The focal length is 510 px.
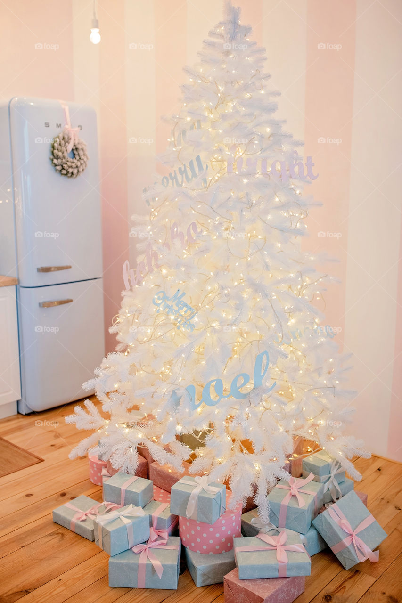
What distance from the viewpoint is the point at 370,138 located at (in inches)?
97.3

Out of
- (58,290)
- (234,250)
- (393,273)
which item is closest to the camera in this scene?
(234,250)

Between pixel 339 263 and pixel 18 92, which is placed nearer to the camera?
pixel 339 263

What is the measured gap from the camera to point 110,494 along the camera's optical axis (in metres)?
1.94

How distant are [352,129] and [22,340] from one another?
2.13 m

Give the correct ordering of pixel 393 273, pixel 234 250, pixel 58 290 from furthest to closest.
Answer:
pixel 58 290 > pixel 393 273 > pixel 234 250

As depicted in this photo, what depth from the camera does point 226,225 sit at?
2.03 meters

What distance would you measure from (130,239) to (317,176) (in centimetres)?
147

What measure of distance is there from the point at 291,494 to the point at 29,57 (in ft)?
10.3

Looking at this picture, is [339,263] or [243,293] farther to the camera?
[339,263]

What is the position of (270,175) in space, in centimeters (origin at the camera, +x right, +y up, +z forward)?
(28, 51, 207)

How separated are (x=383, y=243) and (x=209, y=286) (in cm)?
101

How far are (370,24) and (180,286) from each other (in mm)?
1550

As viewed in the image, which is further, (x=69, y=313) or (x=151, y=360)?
(x=69, y=313)

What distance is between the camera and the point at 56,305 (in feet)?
9.96

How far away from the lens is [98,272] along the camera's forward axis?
328 cm

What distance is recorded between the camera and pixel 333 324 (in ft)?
8.93

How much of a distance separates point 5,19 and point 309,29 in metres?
1.96

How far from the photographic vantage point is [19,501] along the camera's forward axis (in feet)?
7.09

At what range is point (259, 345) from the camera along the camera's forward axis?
6.38ft

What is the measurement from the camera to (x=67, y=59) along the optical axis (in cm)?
357

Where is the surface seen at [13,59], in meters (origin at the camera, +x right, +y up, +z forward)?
(-1.22, 1.57, 3.31)

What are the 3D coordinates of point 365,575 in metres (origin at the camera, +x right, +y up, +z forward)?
(0.56, -0.93, 1.74)
